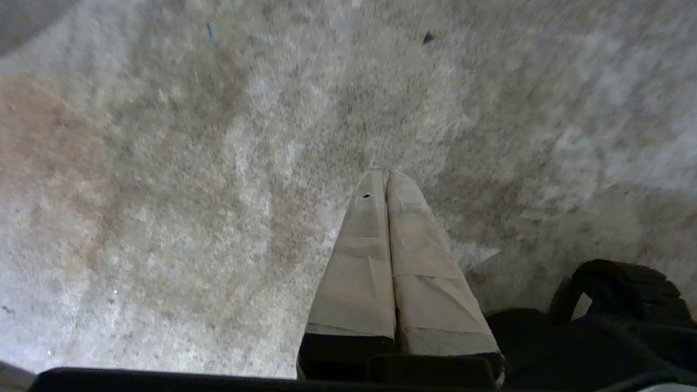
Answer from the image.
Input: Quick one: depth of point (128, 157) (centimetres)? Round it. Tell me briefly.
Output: Approximately 47 centimetres.
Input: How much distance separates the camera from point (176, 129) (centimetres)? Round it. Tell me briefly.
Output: Somewhere near 46 centimetres.
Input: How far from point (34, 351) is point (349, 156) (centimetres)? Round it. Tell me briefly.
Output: 57 centimetres
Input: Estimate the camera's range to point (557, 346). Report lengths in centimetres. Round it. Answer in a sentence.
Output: The camera is 32 centimetres from point (557, 346).
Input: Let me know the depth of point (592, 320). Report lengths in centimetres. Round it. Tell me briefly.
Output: 32 centimetres.
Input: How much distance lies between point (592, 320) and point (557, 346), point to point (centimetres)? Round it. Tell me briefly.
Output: Roughly 4 centimetres.
